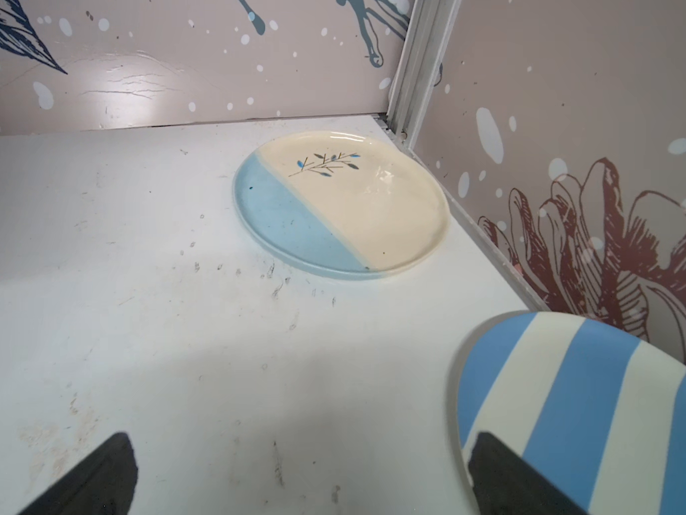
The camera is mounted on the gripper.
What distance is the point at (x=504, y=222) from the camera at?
The point at (x=504, y=222) sits about 0.403 meters away.

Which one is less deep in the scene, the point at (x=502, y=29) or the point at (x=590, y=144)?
Pretty sure it's the point at (x=590, y=144).

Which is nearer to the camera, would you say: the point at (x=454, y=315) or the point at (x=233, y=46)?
Closer: the point at (x=454, y=315)

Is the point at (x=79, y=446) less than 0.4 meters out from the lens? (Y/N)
Y

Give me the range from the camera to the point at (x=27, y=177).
Maybe 0.281 meters.

